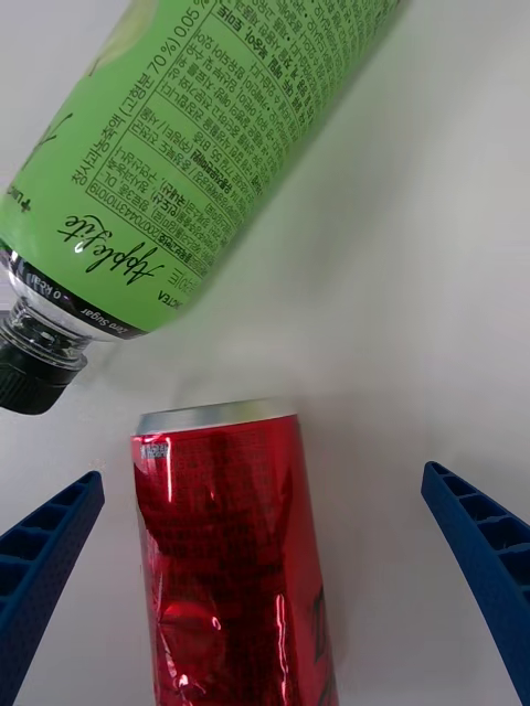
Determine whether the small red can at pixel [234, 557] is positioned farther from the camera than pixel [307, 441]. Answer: no
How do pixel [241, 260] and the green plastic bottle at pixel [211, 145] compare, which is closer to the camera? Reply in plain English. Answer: Between pixel [241, 260] and the green plastic bottle at pixel [211, 145], the one closer to the camera is the green plastic bottle at pixel [211, 145].
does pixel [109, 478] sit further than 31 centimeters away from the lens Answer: no
